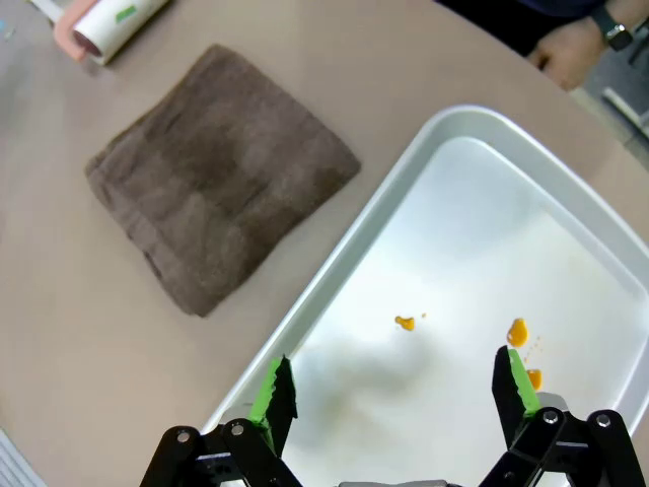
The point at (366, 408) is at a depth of 23.4 cm.
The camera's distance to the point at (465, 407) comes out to 23.2 cm.
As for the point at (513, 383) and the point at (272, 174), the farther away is the point at (272, 174).
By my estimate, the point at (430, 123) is 24.0 cm from the camera.
